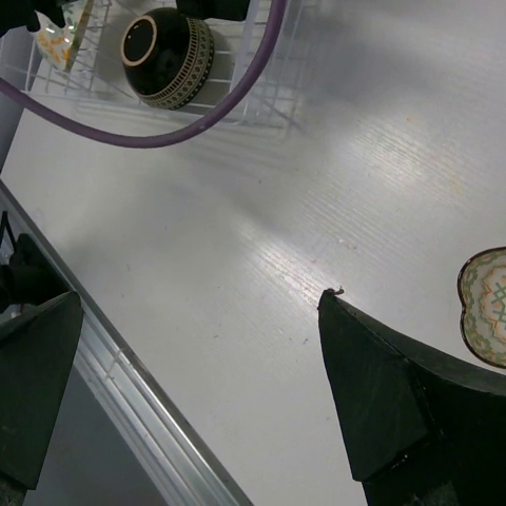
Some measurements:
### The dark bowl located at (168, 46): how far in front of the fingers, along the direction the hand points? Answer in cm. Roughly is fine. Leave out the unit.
35

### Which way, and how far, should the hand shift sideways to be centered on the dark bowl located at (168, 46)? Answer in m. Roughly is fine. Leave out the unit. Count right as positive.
-0.04

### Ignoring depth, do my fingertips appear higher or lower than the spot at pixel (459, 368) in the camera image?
higher

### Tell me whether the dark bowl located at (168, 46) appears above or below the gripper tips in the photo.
above

